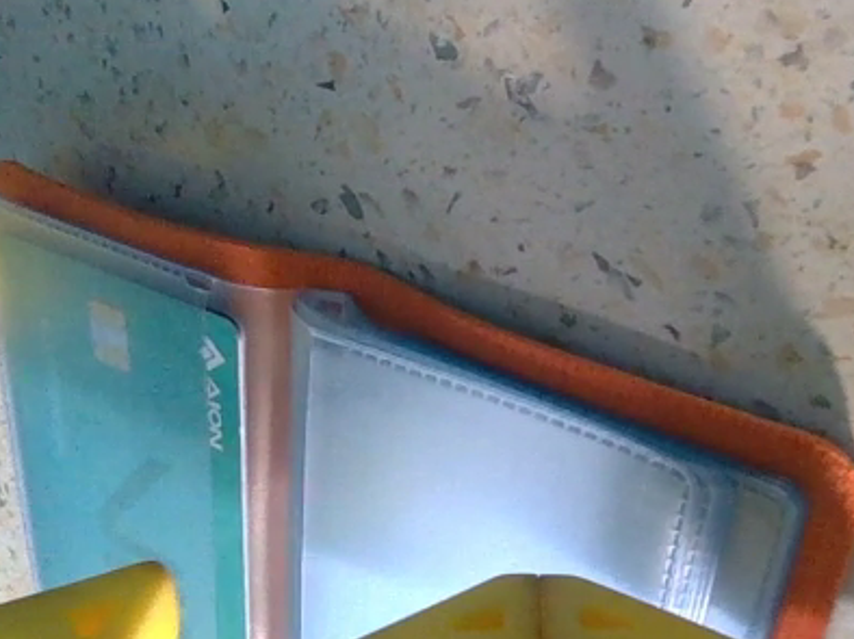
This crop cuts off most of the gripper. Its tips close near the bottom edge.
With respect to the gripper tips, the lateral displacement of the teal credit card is 3 inches to the left.
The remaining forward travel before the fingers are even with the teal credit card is 2 inches.
